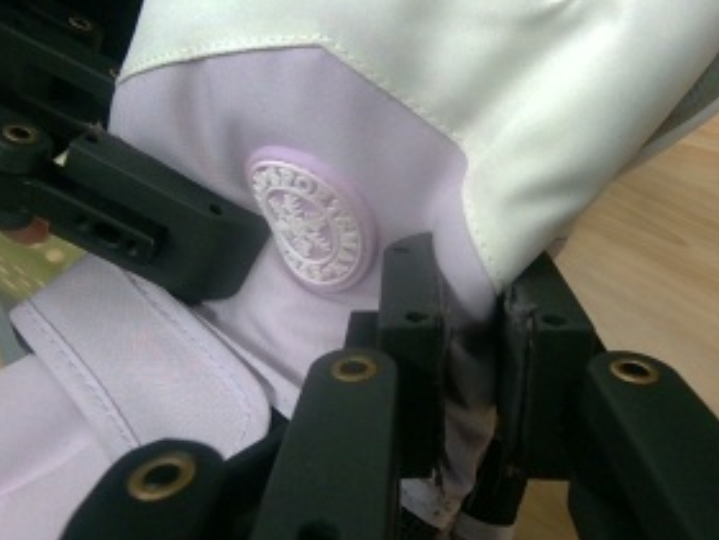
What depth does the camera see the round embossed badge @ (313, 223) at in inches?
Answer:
About 4 in.
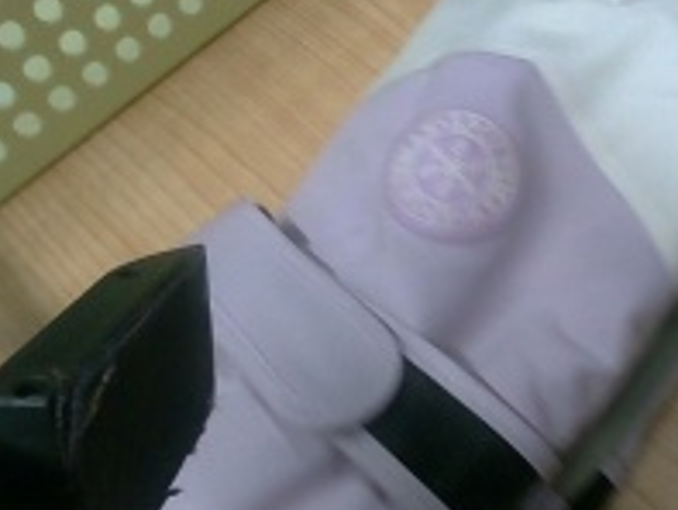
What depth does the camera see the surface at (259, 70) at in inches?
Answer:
About 12 in.
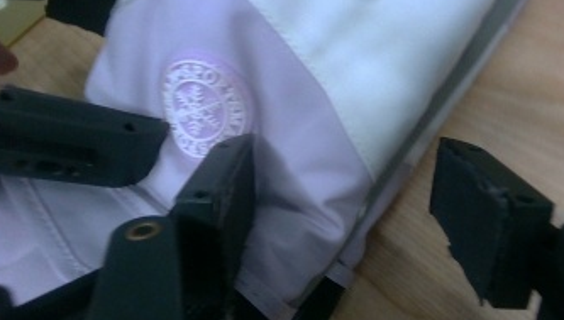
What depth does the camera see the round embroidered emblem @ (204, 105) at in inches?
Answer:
About 4 in.
